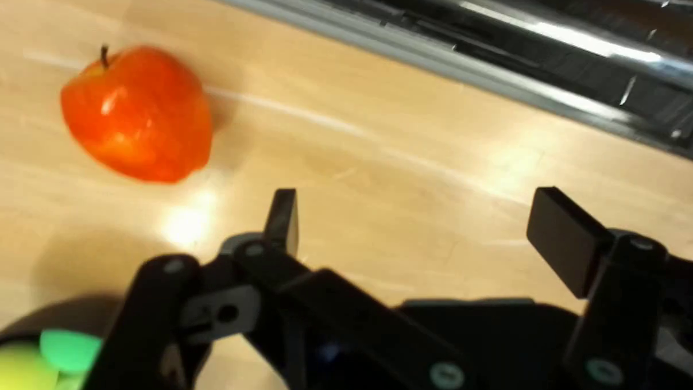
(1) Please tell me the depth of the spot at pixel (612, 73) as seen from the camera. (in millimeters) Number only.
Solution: 313
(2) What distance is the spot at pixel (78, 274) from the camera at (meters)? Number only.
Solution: 0.371
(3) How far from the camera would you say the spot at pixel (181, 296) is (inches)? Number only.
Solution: 3.9
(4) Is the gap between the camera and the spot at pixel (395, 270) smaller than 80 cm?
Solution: Yes.
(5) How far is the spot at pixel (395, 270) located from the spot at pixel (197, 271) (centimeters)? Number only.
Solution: 28.0
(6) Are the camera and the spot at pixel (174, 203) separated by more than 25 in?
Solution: No.
